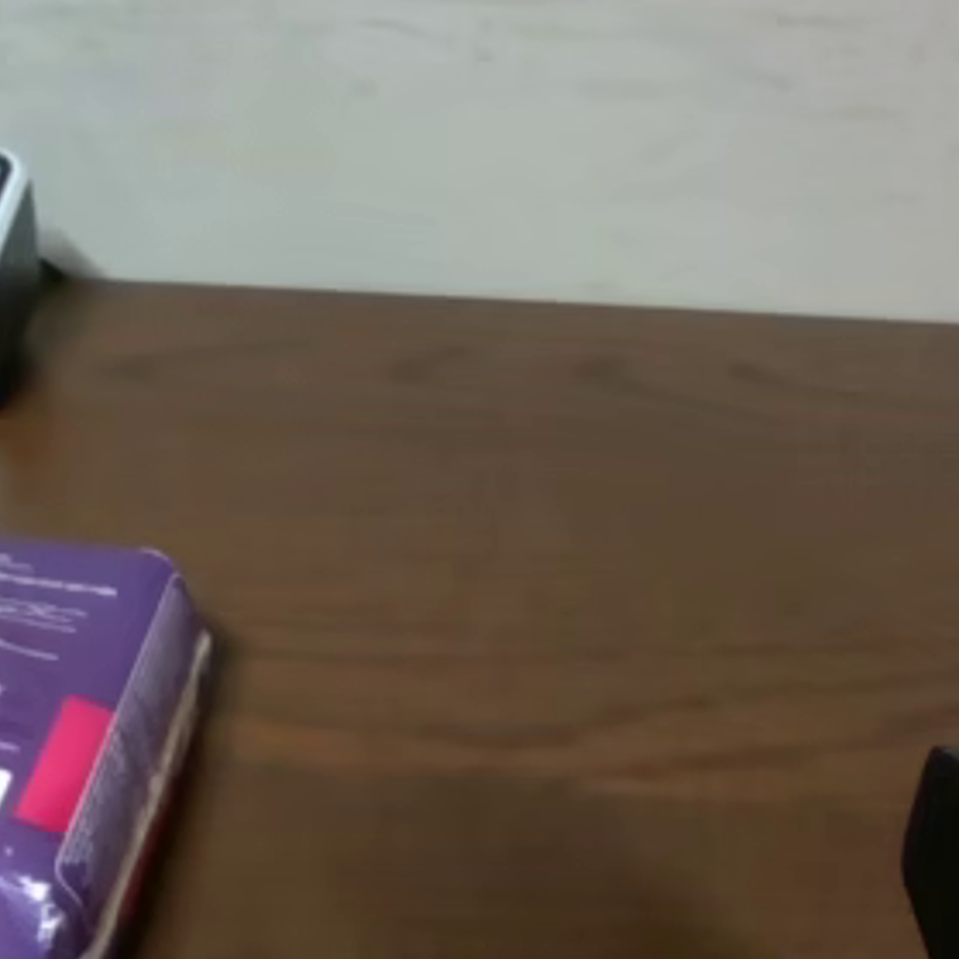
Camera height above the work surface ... 24cm
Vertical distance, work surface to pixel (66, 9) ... 14cm
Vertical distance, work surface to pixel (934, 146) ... 9cm
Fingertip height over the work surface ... 16cm
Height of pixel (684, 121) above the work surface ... 10cm
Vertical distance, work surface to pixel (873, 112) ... 10cm
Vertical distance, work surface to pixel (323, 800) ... 0cm
